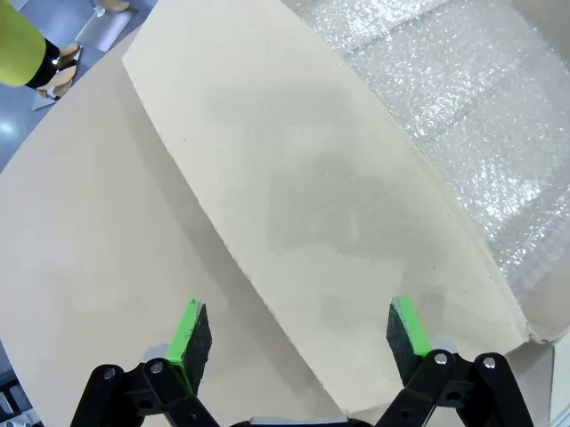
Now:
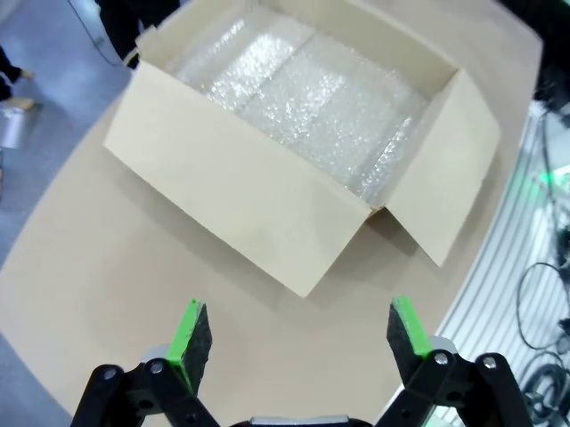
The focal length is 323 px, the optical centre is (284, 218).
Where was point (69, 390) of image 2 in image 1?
[19, 358]
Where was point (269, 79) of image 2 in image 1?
[408, 24]
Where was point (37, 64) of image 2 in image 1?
out of view
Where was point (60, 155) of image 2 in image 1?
hidden
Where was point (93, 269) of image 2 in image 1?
[70, 232]
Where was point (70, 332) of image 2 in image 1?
[31, 297]
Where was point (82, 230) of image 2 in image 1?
[72, 173]
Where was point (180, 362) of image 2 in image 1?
on the gripper
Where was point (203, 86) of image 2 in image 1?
[300, 5]
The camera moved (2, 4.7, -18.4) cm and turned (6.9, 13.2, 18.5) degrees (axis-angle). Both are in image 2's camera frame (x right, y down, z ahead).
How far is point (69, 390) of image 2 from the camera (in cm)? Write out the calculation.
Same point in image 1: (19, 358)
Lens distortion: too large to triangulate
Depth by eye ≈ 35.5 cm
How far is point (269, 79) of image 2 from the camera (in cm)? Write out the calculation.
Same point in image 1: (408, 24)
Lens distortion: too large to triangulate
Depth by eye ≈ 45.1 cm
